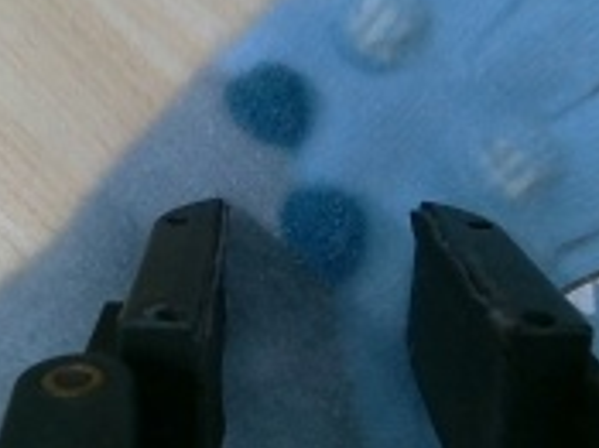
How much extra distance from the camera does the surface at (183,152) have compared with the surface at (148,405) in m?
0.037m
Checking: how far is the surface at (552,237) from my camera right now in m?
0.113m
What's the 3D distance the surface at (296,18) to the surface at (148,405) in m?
0.065m
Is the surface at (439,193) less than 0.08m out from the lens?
no
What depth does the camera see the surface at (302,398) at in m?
0.099m
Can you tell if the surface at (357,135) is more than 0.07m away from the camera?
yes
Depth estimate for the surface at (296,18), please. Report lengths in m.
0.112m
